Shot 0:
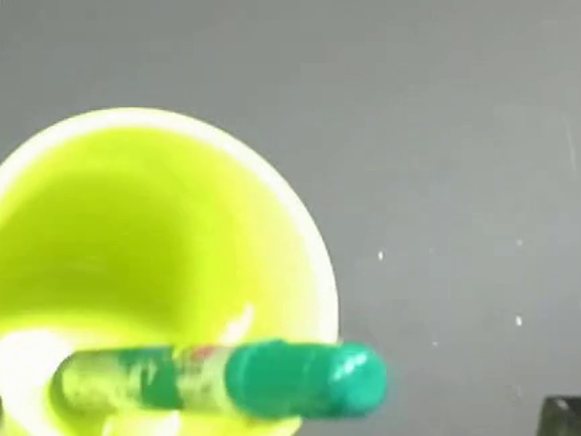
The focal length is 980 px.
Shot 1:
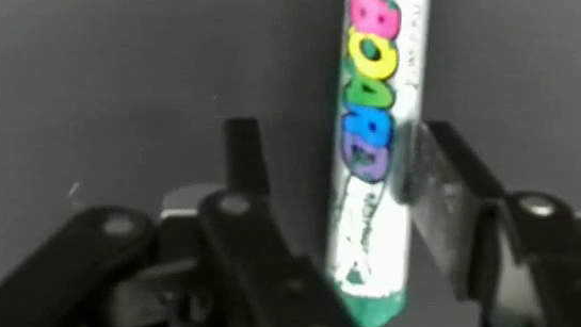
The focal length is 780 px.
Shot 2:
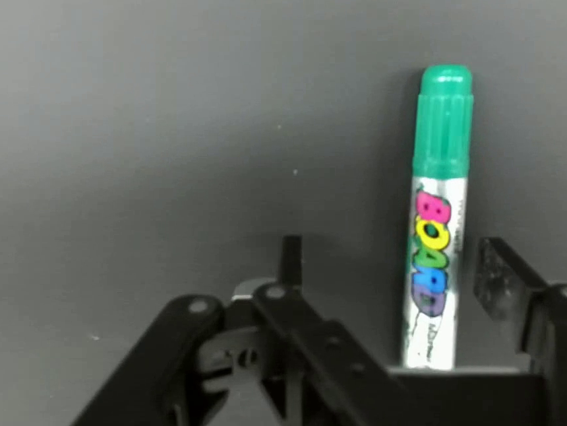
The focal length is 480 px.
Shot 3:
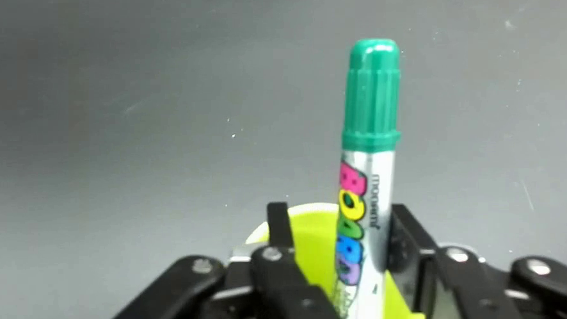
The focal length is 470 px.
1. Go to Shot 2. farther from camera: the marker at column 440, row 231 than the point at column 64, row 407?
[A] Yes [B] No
B
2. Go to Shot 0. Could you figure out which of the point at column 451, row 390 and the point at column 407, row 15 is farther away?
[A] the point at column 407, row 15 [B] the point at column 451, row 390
A
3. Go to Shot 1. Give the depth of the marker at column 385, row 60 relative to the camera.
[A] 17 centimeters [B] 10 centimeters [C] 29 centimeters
A
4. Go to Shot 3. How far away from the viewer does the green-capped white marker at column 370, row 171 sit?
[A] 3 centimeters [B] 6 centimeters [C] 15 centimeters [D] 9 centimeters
C
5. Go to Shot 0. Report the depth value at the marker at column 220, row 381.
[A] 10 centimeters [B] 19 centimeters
B
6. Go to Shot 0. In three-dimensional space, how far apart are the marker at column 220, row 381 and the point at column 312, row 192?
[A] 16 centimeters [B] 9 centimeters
A
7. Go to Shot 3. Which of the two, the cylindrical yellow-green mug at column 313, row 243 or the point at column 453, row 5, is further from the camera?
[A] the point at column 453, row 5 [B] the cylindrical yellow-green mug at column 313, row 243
A
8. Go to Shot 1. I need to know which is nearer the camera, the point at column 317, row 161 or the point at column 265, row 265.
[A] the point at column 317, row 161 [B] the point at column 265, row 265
B
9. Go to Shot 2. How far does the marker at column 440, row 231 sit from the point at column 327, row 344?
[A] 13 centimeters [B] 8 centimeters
B
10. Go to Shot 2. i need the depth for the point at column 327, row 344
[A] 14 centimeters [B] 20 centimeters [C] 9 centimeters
C
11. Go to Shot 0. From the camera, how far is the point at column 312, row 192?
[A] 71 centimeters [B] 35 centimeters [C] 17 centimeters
B
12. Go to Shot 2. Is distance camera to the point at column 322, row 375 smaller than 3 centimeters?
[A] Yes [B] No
B
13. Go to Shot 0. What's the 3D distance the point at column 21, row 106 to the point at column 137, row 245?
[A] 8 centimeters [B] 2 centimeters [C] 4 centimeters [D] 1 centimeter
A
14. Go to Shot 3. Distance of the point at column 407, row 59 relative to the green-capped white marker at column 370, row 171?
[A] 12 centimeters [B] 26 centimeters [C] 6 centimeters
B
